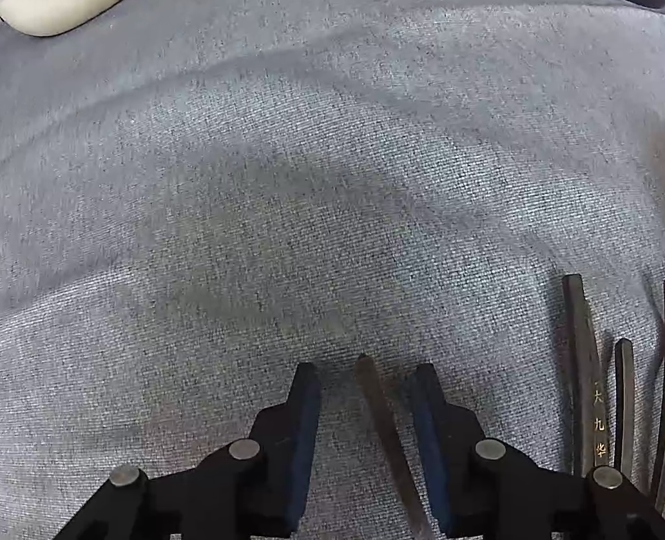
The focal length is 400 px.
Question: Less than 0.3 meters from the camera: is that where the grey-clothed desk at (297, 124) is? (Y/N)
Answer: Y

Question: Give the depth of the lone chopstick at (395, 452) relative to the camera. In m, please.
Answer: 0.118 meters

Question: please estimate depth for pixel (351, 40)
In m, please.
Answer: 0.172 meters

Question: Is pixel (245, 259) nearer to the camera than pixel (569, 493), or the other way round?
Answer: pixel (569, 493)

Question: Is pixel (559, 504) located more distant from the camera compared to pixel (472, 360)? (Y/N)
Answer: N

Question: Measure the grey-clothed desk at (297, 124) to the lone chopstick at (395, 452), straight line. In m, please.
Answer: 0.131 meters

Question: depth of pixel (288, 324)
In m, please.
Answer: 0.133 meters

